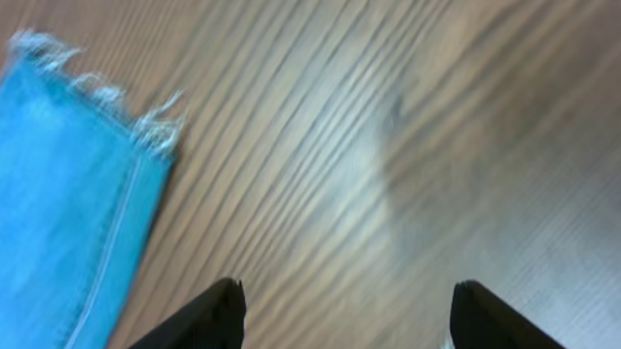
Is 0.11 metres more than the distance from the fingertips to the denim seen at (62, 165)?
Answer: nope
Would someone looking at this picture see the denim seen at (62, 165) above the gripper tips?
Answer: yep
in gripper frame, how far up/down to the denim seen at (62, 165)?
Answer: 0.041 metres down
